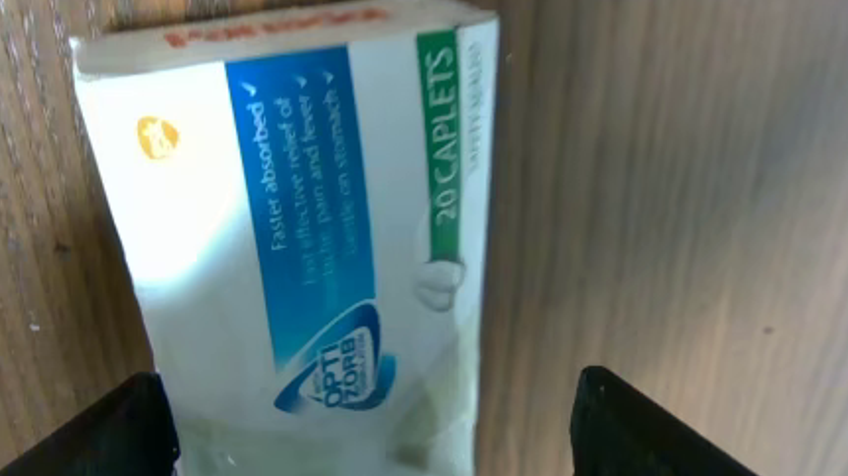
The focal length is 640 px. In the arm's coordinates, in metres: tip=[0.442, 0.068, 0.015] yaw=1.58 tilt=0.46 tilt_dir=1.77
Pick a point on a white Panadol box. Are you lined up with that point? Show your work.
White Panadol box: at (347, 402)
Spot straight below the gripper: (352, 402)
Offset right in the picture ≈ -0.003 m
Offset up in the picture ≈ 0.004 m
Picture right, in the arm's axes = (cos(yaw), sin(yaw)) = (cos(1.58), sin(1.58)) = (-0.009, 1.000)
Picture up, in the arm's axes = (-sin(yaw), cos(yaw)) = (-1.000, -0.009)
Move = offset right × picture right + offset up × picture up = -0.003 × (-0.009, 1.000) + 0.004 × (-1.000, -0.009) = (-0.004, -0.003) m
Target = tip + move = (0.442, 0.068) + (-0.004, -0.003) = (0.438, 0.065) m
Length of the move = √((-0.004)² + (-0.003)²) = 0.005 m
Lined up (within 0.02 m)? 0.005 < 0.02, so yes
